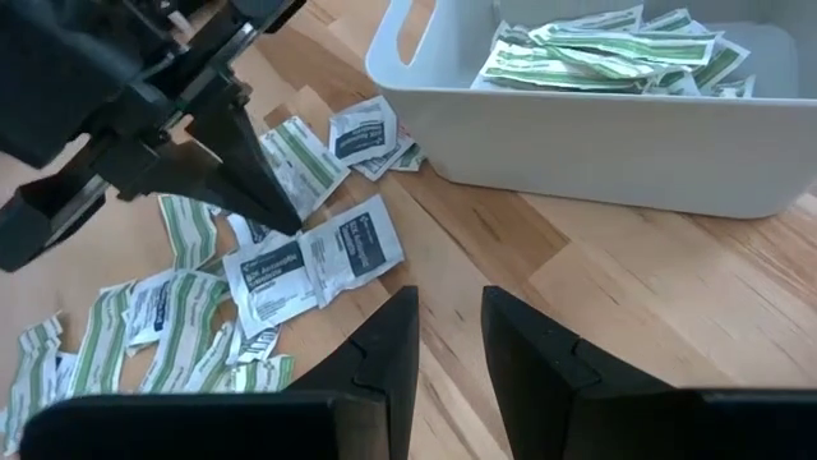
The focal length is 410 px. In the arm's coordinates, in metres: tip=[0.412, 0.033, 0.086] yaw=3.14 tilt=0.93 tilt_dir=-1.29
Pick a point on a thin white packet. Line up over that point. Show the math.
Thin white packet: pixel (271, 285)
Going straight down, the gripper lands at: (511, 368)
Offset right in the picture ≈ -0.133 m
Offset up in the picture ≈ 0.055 m
Picture right, in the arm's axes = (cos(yaw), sin(yaw)) = (cos(3.14), sin(3.14)) = (-1.000, 0.002)
Picture up, in the arm's axes = (-sin(yaw), cos(yaw)) = (-0.002, -1.000)
Move = offset right × picture right + offset up × picture up = -0.133 × (-1.000, 0.002) + 0.055 × (-0.002, -1.000) = (0.133, -0.055) m
Goal = tip + move = (0.412, 0.033) + (0.133, -0.055) = (0.545, -0.022) m
Length of the move = √(0.133² + (-0.055)²) = 0.144 m
Lined up to begin with (within 0.02 m)? 0.144 ≥ 0.02, so no
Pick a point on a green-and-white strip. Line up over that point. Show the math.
Green-and-white strip: pixel (197, 288)
Going straight down, the gripper lands at: (511, 368)
Offset right in the picture ≈ -0.185 m
Offset up in the picture ≈ 0.059 m
Picture right, in the arm's axes = (cos(yaw), sin(yaw)) = (cos(3.14), sin(3.14)) = (-1.000, 0.002)
Picture up, in the arm's axes = (-sin(yaw), cos(yaw)) = (-0.002, -1.000)
Move = offset right × picture right + offset up × picture up = -0.185 × (-1.000, 0.002) + 0.059 × (-0.002, -1.000) = (0.185, -0.059) m
Goal = tip + move = (0.412, 0.033) + (0.185, -0.059) = (0.597, -0.026) m
Length of the move = √(0.185² + (-0.059)²) = 0.194 m
Lined up to begin with (within 0.02 m)? 0.194 ≥ 0.02, so no
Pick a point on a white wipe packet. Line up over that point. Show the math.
White wipe packet: pixel (352, 251)
Going straight down, the gripper lands at: (511, 368)
Offset right in the picture ≈ -0.082 m
Offset up in the picture ≈ 0.071 m
Picture right, in the arm's axes = (cos(yaw), sin(yaw)) = (cos(3.14), sin(3.14)) = (-1.000, 0.002)
Picture up, in the arm's axes = (-sin(yaw), cos(yaw)) = (-0.002, -1.000)
Move = offset right × picture right + offset up × picture up = -0.082 × (-1.000, 0.002) + 0.071 × (-0.002, -1.000) = (0.082, -0.071) m
Goal = tip + move = (0.412, 0.033) + (0.082, -0.071) = (0.494, -0.038) m
Length of the move = √(0.082² + (-0.071)²) = 0.108 m
Lined up to begin with (within 0.02 m)? 0.108 ≥ 0.02, so no
